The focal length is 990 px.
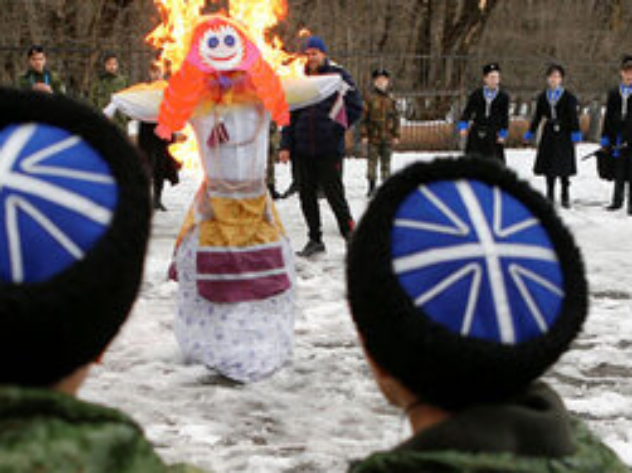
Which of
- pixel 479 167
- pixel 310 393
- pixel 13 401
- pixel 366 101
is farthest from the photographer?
pixel 366 101

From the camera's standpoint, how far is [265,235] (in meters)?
5.62

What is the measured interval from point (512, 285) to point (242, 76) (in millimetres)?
4435

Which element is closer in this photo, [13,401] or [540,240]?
[13,401]

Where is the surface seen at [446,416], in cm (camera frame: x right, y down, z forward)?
(18, 25, 138)

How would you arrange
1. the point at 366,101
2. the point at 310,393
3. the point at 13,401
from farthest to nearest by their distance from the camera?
the point at 366,101 > the point at 310,393 > the point at 13,401

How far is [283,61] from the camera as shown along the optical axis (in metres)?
6.90

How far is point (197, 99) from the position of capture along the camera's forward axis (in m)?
5.60

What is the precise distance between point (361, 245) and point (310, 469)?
3.12 meters

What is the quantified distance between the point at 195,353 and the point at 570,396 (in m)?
2.13

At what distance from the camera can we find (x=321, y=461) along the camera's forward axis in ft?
14.6

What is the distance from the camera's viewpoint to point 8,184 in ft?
3.69

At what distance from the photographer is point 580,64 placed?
2973cm

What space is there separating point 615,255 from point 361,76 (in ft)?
40.9

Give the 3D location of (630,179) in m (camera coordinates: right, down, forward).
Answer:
(3.91, -0.69, 12.84)

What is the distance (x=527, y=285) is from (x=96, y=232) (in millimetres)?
591

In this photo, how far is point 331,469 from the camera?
14.3ft

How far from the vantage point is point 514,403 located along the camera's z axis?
1378 mm

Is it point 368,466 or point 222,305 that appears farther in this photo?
point 222,305

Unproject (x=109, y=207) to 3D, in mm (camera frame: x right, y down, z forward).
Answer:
(-247, -34, 1167)

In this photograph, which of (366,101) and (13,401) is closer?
(13,401)

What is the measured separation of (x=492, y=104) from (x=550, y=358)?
12.0 m

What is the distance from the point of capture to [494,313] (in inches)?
52.4
